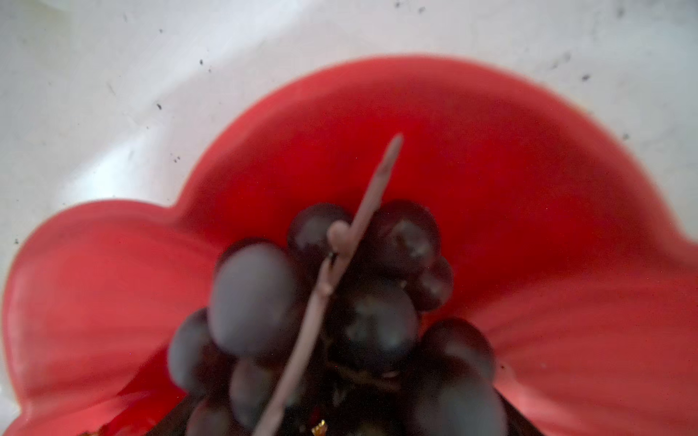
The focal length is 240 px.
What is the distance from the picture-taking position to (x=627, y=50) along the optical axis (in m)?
0.070

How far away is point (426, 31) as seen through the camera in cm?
7.8

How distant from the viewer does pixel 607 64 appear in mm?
71

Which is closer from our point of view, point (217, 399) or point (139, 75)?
point (217, 399)

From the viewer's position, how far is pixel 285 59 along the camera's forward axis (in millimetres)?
88

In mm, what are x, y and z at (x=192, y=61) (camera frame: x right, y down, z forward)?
(-59, -62, 95)

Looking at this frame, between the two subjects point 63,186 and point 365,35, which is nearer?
point 365,35

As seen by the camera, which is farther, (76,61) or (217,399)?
(76,61)

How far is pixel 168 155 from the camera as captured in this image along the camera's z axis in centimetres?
10.5

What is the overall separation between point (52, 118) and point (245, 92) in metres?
0.098

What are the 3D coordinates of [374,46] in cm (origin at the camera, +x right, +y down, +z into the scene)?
(1.1, -5.8, 8.2)

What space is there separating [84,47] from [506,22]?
16.2cm

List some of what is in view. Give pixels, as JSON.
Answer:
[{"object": "red flower-shaped plate", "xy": [491, 170]}]

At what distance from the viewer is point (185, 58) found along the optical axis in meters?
0.096

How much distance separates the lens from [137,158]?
0.354ft

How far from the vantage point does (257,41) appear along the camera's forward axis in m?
0.089
